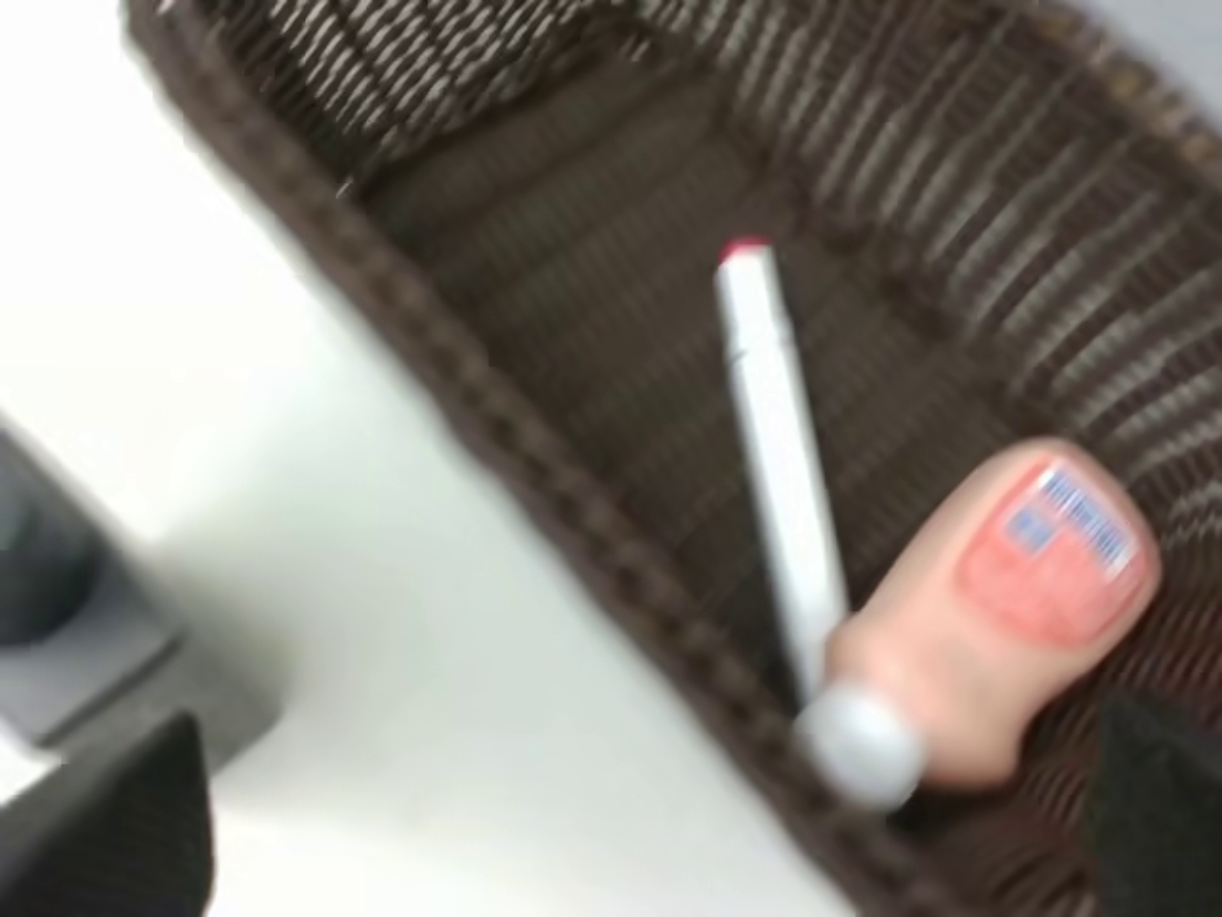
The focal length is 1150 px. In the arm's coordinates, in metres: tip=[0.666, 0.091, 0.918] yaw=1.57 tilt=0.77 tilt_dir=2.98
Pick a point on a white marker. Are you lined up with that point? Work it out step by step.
White marker: at (781, 461)
Where the gripper would land if it went straight down: (512, 848)
Error right in the picture ~ 0.075 m
Error up in the picture ~ 0.106 m
Picture right, in the arm's axes = (cos(yaw), sin(yaw)) = (cos(1.57), sin(1.57)) = (0.001, 1.000)
Picture up, in the arm's axes = (-sin(yaw), cos(yaw)) = (-1.000, 0.001)
Move = error right * picture right + error up * picture up = 0.075 * (0.001, 1.000) + 0.106 * (-1.000, 0.001) = (-0.106, 0.075) m
Target = tip + move = (0.666, 0.091) + (-0.106, 0.075) = (0.560, 0.166) m
Distance to move = sqrt((-0.106)**2 + 0.075**2) = 0.130 m
Lined up (within 0.02 m)? 0.130 >= 0.02, so no
